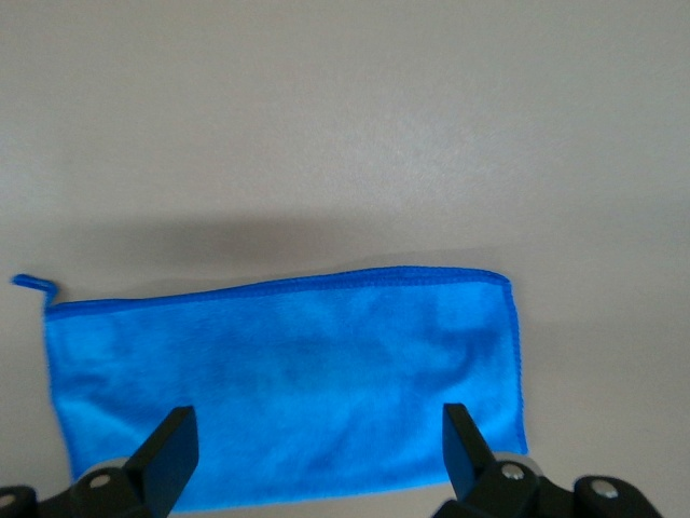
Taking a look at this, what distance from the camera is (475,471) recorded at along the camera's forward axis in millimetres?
112

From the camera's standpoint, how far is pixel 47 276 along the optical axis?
0.252 m

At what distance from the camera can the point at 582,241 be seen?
25.7cm

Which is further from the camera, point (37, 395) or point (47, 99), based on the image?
point (37, 395)

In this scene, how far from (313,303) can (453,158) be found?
0.399ft

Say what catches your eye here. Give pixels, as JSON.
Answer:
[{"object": "loose thread", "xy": [32, 283]}]

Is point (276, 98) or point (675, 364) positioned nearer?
point (276, 98)

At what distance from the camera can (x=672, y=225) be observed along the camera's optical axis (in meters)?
0.257

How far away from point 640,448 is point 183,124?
358 mm

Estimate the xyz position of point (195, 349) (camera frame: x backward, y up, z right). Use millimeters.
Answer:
(-259, -55, -95)

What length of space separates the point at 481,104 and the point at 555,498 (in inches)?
8.25

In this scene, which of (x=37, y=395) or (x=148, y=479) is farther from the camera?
(x=37, y=395)

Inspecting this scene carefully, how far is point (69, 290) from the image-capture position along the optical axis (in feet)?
0.835

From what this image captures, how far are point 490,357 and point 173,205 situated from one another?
21.5 centimetres

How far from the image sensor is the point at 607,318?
0.866ft

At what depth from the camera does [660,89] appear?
0.806 feet

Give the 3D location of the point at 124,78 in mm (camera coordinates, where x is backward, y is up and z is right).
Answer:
(-238, 105, -128)

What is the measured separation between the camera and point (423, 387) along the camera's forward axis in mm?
264
